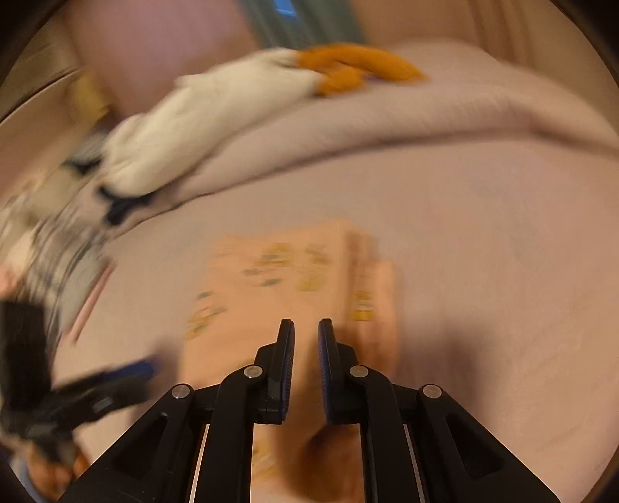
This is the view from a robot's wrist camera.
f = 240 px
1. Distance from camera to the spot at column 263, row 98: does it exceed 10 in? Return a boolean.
True
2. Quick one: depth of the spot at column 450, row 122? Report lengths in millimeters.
The depth is 273 mm.
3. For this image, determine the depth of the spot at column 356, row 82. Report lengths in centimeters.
Estimated at 40.5 cm.
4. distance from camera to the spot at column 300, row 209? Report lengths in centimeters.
31.6 cm or so.
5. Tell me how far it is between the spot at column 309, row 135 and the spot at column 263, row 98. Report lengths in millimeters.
The distance is about 173 mm.
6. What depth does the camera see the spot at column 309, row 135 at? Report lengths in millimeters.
Somewhere near 350 mm.
